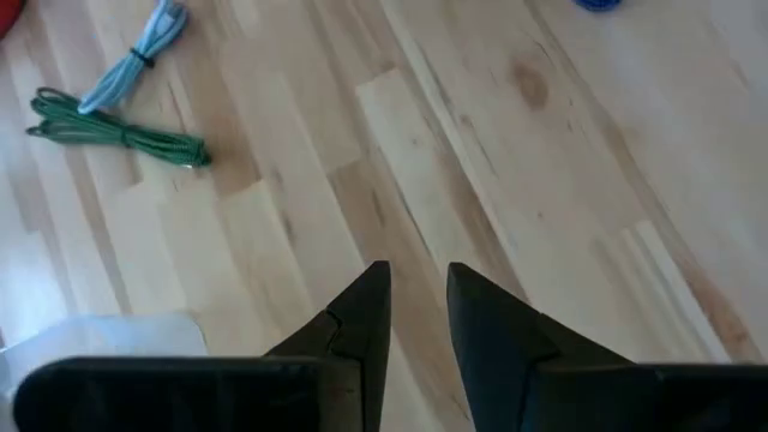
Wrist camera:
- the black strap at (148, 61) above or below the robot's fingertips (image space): above
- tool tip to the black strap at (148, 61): 32.5 cm
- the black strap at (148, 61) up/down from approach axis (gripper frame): 6.9 cm up
